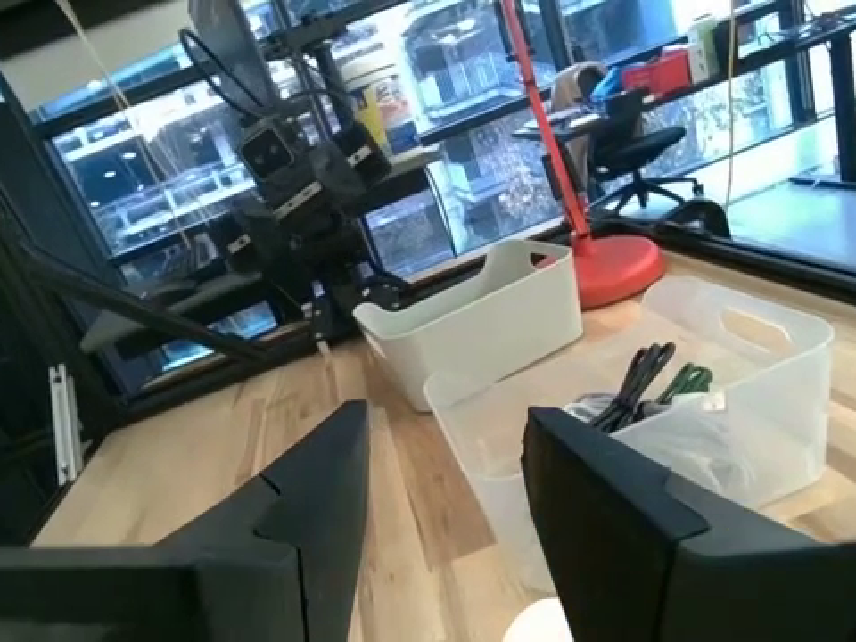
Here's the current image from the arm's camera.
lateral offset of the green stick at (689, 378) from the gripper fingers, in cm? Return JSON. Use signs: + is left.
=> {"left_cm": -17.8}
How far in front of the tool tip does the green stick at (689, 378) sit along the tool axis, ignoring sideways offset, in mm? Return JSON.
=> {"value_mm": 242}
